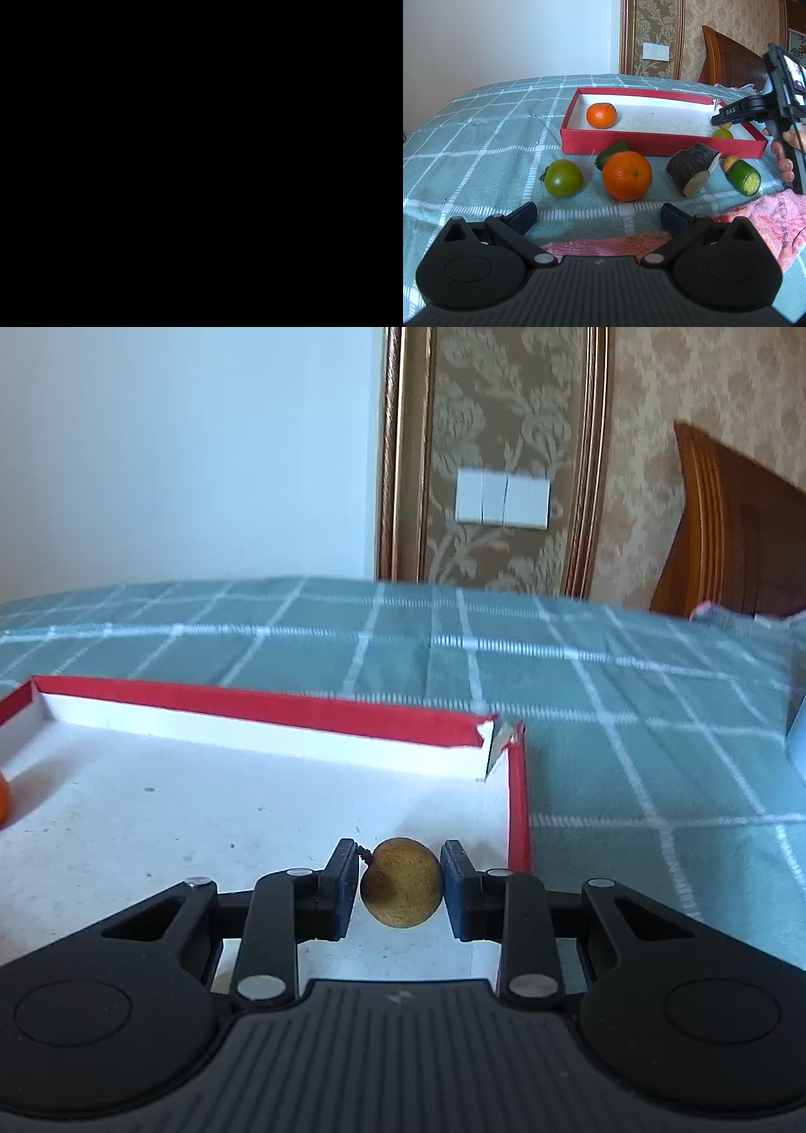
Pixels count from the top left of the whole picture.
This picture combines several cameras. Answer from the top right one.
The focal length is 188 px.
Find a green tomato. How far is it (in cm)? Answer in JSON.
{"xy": [564, 178], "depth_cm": 15.1}
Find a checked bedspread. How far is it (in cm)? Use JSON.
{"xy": [479, 131], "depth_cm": 27.4}
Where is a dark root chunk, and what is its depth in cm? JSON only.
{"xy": [692, 167], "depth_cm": 15.6}
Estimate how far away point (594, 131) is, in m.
0.202
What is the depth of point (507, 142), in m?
0.243
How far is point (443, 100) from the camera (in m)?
0.641
